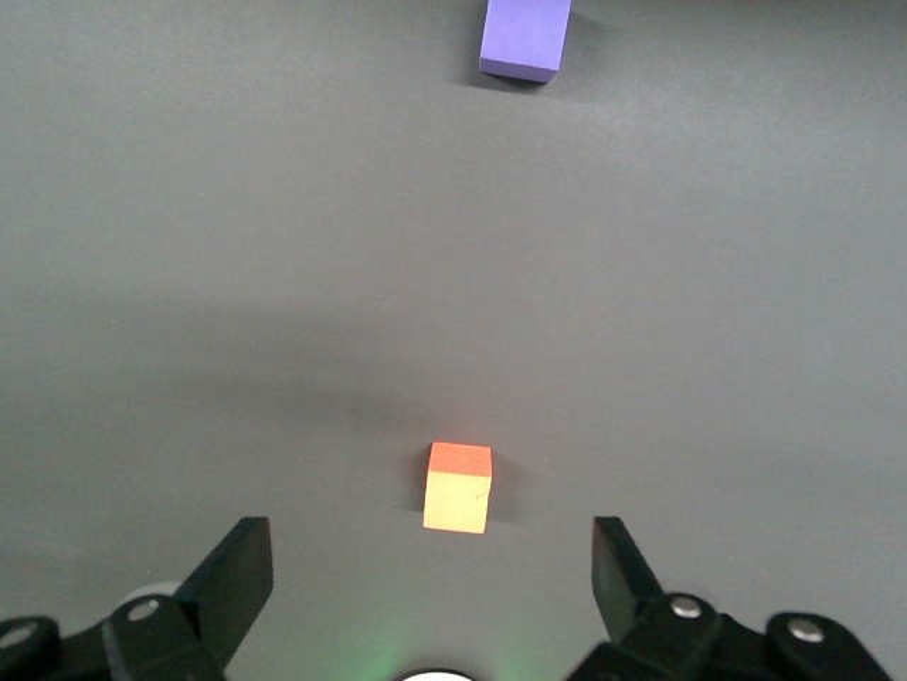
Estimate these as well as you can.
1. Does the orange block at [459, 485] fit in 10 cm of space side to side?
Yes
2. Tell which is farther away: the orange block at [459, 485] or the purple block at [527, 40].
orange block
